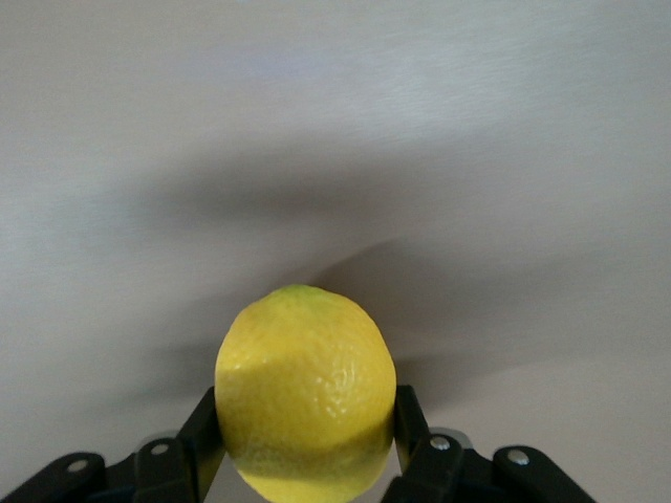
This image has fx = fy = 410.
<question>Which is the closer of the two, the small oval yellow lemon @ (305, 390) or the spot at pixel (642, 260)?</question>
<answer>The small oval yellow lemon @ (305, 390).</answer>
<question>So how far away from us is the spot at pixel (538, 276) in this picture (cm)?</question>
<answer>16.1 centimeters.</answer>
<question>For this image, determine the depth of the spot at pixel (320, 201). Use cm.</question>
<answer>15.7 centimeters.</answer>
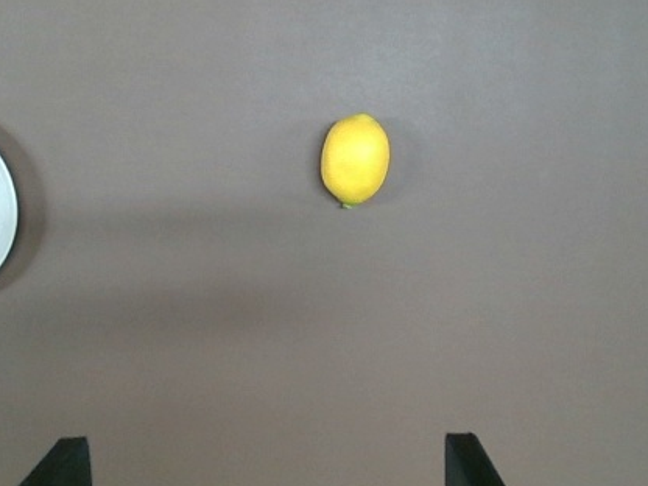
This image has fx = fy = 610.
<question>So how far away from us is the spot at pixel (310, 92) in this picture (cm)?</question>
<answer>59.3 centimeters.</answer>
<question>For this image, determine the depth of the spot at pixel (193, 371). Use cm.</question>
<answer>64.1 centimeters.</answer>
